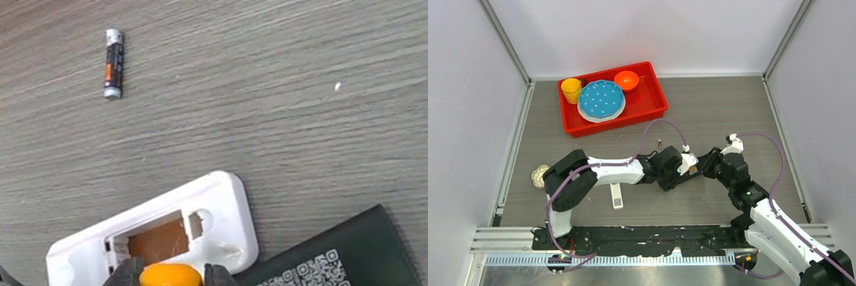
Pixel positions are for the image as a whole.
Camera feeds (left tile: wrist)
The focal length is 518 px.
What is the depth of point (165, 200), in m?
0.26
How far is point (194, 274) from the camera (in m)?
0.13
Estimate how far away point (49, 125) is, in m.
0.34
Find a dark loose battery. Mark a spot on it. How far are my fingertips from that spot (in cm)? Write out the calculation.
Where the fingertips would meet: pixel (172, 274), depth ≈ 14.9 cm
Dark loose battery: pixel (112, 62), depth ≈ 30.4 cm
Ahead = object depth - fingertip depth = 30.4 - 14.9 = 15.5 cm
Right of the fingertips ≈ -3.8 cm
Down from the fingertips ≈ -10.6 cm
Straight-line distance = sqrt(ahead^2 + right^2 + down^2) = sqrt(15.5^2 + (-3.8)^2 + (-10.6)^2) = 19.2 cm
